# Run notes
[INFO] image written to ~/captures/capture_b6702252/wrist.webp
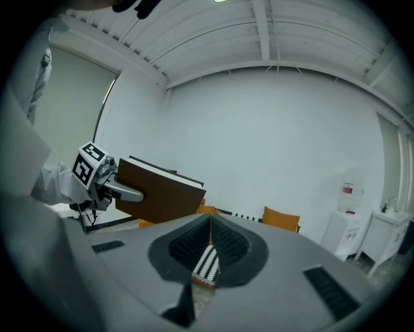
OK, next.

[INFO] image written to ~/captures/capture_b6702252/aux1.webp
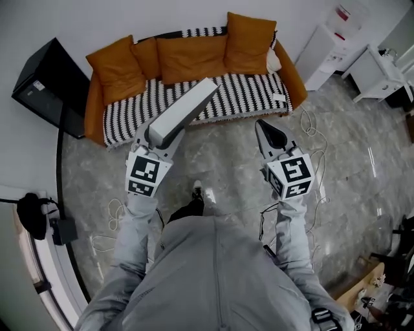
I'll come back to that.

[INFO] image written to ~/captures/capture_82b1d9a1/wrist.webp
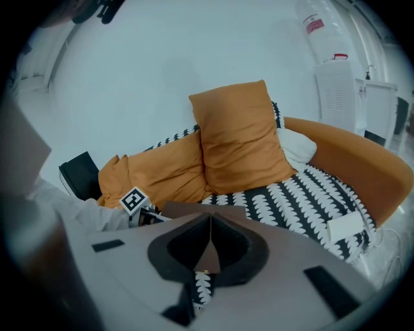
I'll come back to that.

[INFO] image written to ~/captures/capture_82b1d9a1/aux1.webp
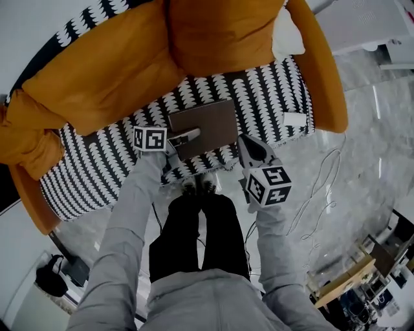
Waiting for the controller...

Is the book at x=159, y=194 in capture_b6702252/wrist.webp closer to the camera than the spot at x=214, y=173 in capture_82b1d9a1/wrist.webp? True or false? True
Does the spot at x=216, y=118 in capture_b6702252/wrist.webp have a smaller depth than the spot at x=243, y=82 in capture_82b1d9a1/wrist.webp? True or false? False
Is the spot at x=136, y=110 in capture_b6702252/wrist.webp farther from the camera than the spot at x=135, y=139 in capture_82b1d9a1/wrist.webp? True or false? True
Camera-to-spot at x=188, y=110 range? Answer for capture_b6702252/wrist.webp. 1.49 m
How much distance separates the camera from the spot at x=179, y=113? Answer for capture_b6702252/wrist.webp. 1.56 m
